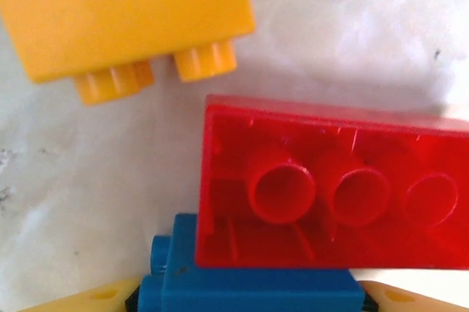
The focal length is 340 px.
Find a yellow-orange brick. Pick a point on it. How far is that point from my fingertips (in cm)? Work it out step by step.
Where the fingertips would meet: at (252, 295), depth ≈ 9.4 cm
Yellow-orange brick: at (119, 17), depth ≈ 4.4 cm
Ahead = object depth − fingertip depth = 4.4 − 9.4 = -5.0 cm
Right of the fingertips ≈ -1.8 cm
Down from the fingertips ≈ -5.5 cm
Distance = √(ahead² + right² + down²) = √((-5.0)² + (-1.8)² + (-5.5)²) = 7.6 cm
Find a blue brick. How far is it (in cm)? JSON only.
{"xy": [255, 293], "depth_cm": 6.1}
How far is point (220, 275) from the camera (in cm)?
6.4
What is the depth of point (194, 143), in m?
0.082
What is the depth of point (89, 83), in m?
0.049
